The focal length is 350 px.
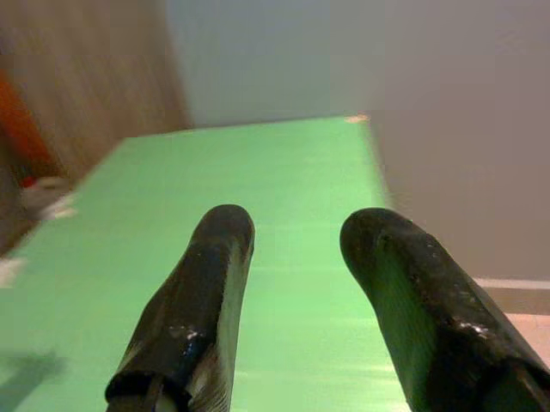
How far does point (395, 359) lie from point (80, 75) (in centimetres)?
96.6

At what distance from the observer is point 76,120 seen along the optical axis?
0.90 m

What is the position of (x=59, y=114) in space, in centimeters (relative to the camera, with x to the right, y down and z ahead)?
(-55.6, -22.7, 90.2)

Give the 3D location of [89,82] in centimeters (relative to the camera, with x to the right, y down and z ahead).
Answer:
(-44.5, -28.9, 84.0)

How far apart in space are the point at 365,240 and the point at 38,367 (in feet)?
1.03

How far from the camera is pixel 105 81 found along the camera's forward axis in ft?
2.73

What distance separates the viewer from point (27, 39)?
821mm

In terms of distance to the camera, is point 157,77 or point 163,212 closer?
point 163,212

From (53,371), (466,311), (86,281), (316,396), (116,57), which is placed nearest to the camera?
(466,311)

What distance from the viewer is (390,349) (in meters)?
0.08

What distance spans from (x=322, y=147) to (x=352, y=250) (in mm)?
431

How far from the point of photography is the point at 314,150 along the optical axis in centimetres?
50.8

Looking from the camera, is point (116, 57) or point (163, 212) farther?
point (116, 57)

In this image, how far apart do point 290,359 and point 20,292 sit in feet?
0.97

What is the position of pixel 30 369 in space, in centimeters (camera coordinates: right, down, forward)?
(-19.7, 13.5, 28.2)

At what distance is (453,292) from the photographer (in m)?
0.06

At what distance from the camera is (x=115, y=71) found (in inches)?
32.08

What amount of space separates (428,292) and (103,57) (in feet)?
3.03

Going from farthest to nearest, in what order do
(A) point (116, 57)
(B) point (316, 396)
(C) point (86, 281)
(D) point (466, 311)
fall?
(A) point (116, 57) > (C) point (86, 281) > (B) point (316, 396) > (D) point (466, 311)

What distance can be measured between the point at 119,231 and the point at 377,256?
400 mm

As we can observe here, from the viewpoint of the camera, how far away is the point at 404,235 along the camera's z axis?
0.252 ft

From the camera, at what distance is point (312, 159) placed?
489 millimetres

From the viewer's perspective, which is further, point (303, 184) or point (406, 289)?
point (303, 184)
